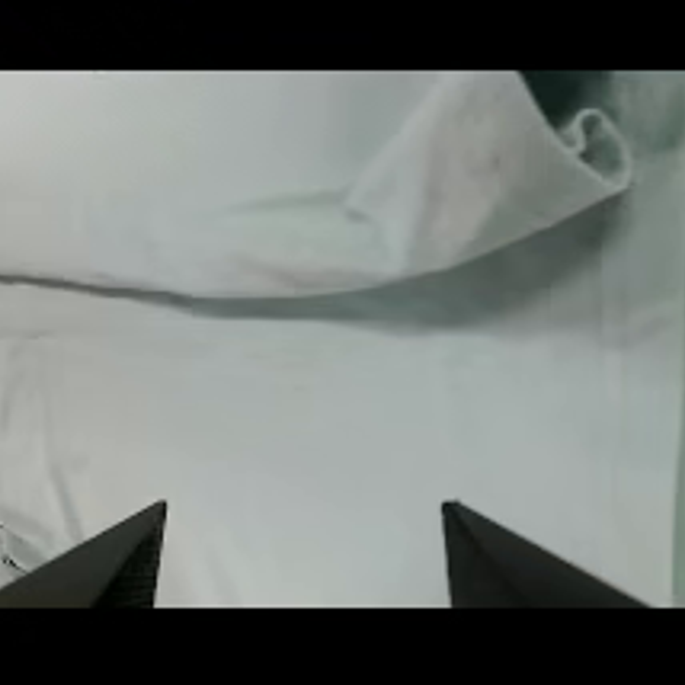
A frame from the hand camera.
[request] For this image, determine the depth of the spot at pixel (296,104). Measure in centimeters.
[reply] Roughly 26.5cm.
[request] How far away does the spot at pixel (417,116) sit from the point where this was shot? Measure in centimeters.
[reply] 23.2cm or so.
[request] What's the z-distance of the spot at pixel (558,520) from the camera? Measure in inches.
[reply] Looks like 9.0in.
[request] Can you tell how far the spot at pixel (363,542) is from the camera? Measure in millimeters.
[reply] Around 285mm.
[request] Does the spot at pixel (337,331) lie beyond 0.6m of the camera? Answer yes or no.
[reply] No
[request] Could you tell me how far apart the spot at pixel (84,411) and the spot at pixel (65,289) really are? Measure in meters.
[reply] It comes to 0.070m.
